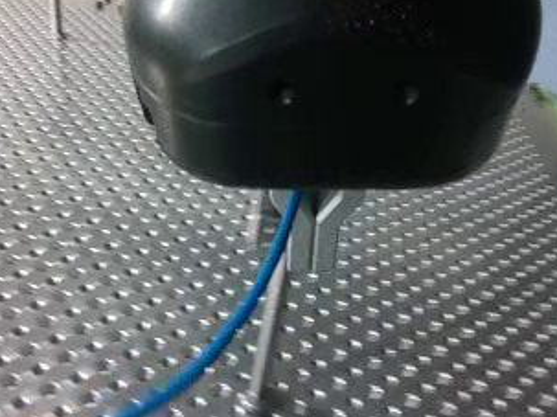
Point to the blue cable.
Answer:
(243, 313)

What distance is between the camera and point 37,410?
0.851ft

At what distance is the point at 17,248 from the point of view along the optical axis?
1.126 feet

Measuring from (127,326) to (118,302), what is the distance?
0.019 metres

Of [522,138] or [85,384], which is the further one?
[522,138]

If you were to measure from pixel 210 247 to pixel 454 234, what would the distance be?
0.191 m

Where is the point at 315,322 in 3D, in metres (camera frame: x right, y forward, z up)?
(0.022, 0.334, -0.069)

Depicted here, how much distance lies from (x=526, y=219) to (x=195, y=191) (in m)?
0.274

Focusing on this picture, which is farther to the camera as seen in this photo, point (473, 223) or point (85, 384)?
point (473, 223)

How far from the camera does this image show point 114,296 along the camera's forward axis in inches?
12.89

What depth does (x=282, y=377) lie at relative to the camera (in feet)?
0.975

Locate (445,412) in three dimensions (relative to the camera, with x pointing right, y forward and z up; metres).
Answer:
(0.090, 0.299, -0.110)

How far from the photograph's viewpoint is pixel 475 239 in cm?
43.5

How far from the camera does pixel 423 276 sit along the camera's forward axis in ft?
1.269

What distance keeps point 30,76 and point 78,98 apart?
60 mm

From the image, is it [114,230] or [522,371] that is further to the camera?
[114,230]

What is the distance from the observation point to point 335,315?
342 millimetres

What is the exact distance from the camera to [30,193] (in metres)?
0.389
